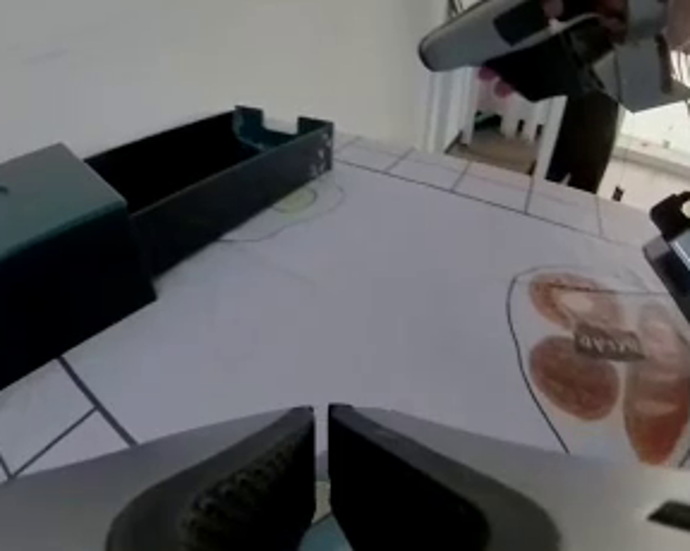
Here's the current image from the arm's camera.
- Estimate the distance between the camera and the surface at (576,212). Use inches. Reply in plain English.
- Close to 11.9 in.
- need distance the surface at (77,39) to the surface at (576,212)
Use inches. Reply in plain English.
- 21.3 in or so.
- Tell me if the surface at (77,39) is beyond 30 in from the camera.
- no
- please estimate depth for the surface at (628,183)
Use inches. Reply in plain English.
- 82.4 in from the camera.
- Looking at this photo, what's the depth of the surface at (353,315) (inches)? Reply in plain English.
- That's 7.8 in.
- Tell me how far into the scene the surface at (159,113) sits, measured from the camera. Use inches. Reply in plain English.
- It's roughly 16.4 in from the lens.
- How far is the surface at (159,113) away from the surface at (628,183) (inches)? Reply in plain English.
- Somewhere around 109.9 in.
